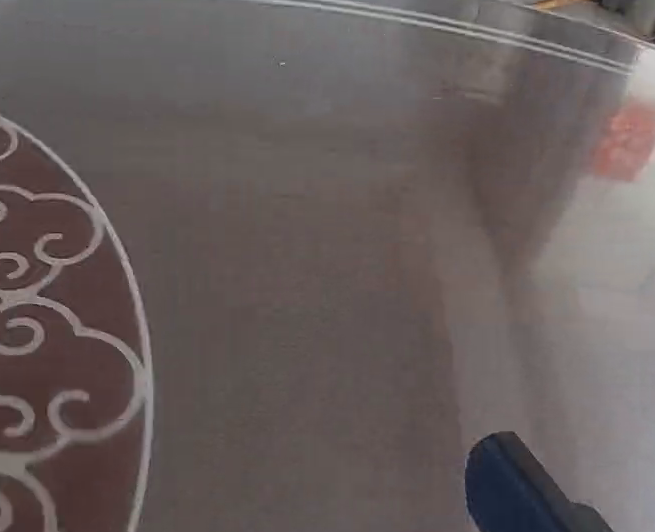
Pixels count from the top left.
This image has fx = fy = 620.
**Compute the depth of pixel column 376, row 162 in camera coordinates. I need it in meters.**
0.243

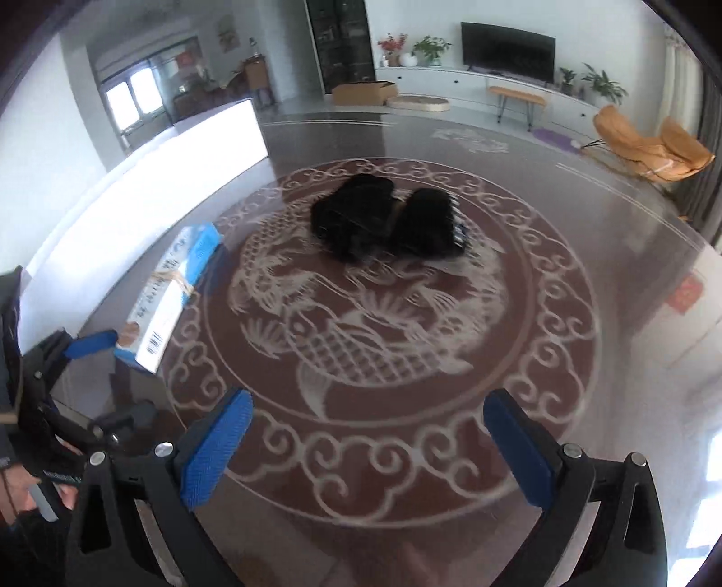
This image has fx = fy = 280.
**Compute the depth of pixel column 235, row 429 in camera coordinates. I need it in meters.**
0.087

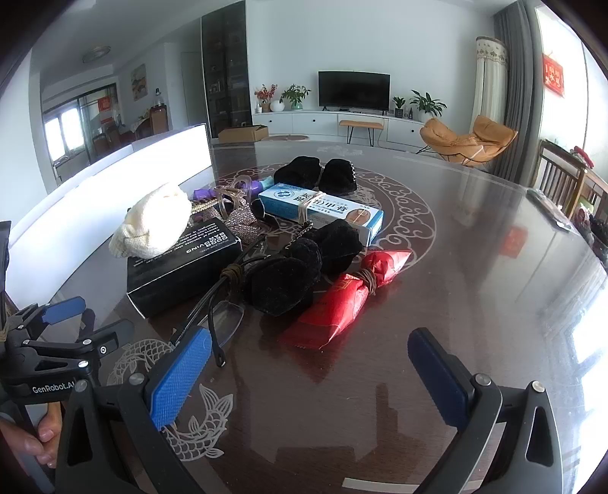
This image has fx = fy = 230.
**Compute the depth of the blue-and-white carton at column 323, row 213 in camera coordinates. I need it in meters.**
0.233

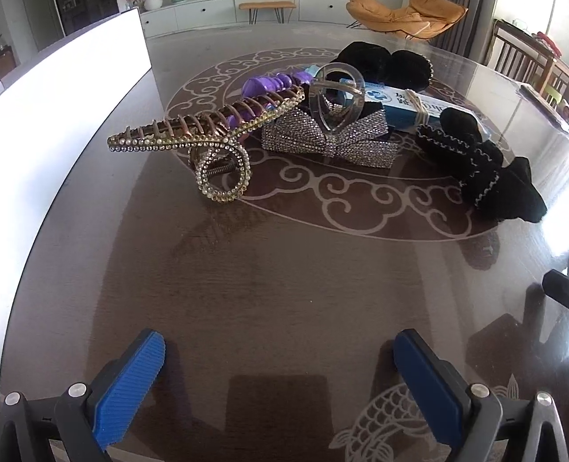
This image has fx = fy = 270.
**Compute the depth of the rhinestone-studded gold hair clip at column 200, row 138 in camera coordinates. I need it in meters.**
0.118

